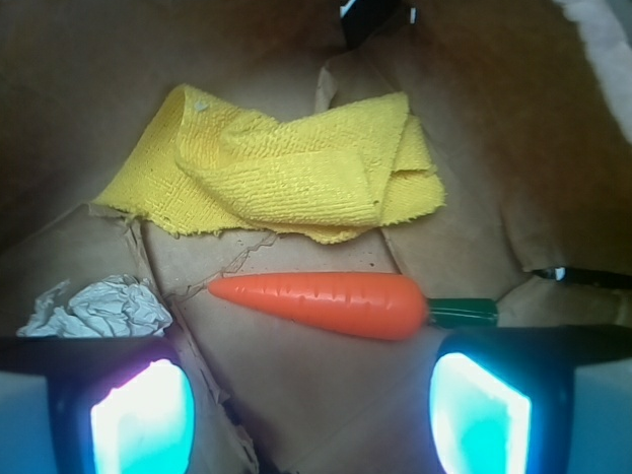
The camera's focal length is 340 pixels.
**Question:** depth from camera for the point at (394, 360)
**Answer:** About 0.162 m from the camera.

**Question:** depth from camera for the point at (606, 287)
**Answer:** About 0.131 m from the camera.

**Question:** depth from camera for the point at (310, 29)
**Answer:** About 0.165 m from the camera.

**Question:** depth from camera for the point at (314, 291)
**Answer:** About 0.150 m from the camera.

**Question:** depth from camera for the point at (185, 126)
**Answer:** About 0.146 m from the camera.

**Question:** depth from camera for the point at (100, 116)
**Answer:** About 0.145 m from the camera.

